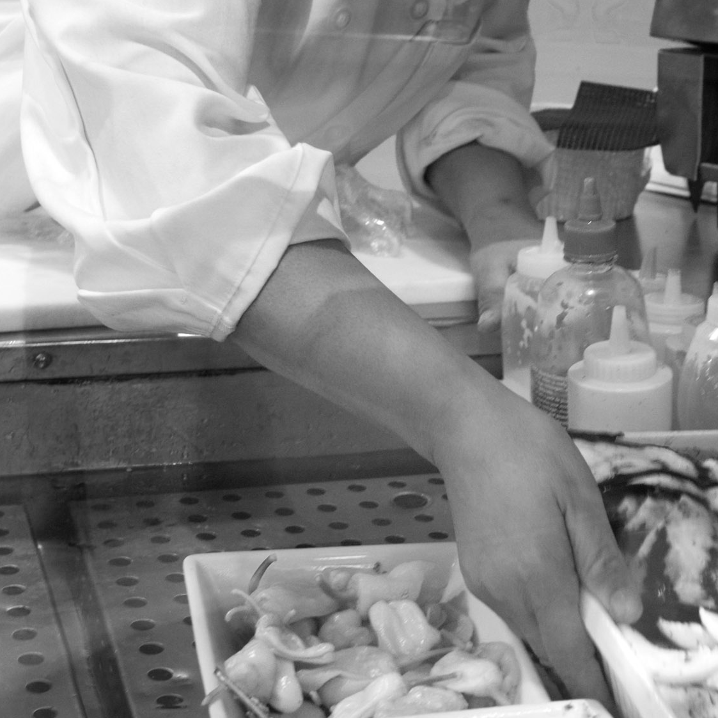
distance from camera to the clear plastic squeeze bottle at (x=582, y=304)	1.3 m
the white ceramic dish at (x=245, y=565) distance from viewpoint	1.2 m
